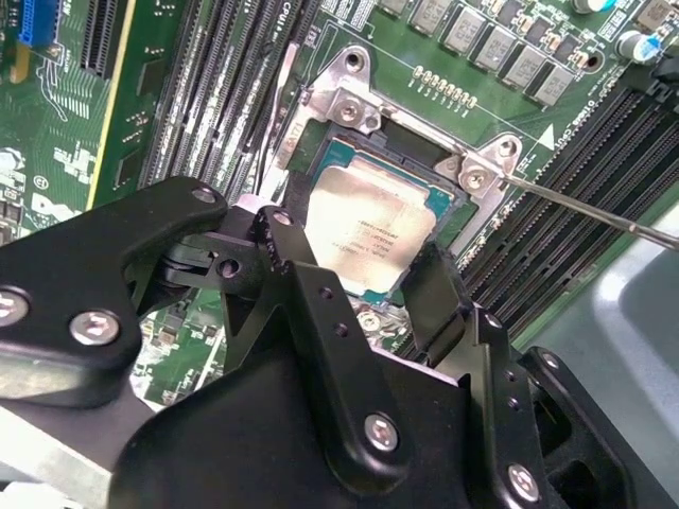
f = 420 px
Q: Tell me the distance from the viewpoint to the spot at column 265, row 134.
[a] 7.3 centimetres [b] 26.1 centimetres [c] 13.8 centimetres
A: c
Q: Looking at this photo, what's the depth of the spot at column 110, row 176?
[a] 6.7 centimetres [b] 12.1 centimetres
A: b
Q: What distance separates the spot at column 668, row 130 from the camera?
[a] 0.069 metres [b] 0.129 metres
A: b
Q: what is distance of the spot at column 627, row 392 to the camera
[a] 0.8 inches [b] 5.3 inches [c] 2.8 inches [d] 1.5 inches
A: b
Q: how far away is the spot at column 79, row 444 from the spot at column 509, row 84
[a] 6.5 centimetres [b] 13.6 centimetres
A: b
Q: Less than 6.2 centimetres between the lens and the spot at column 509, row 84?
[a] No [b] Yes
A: a
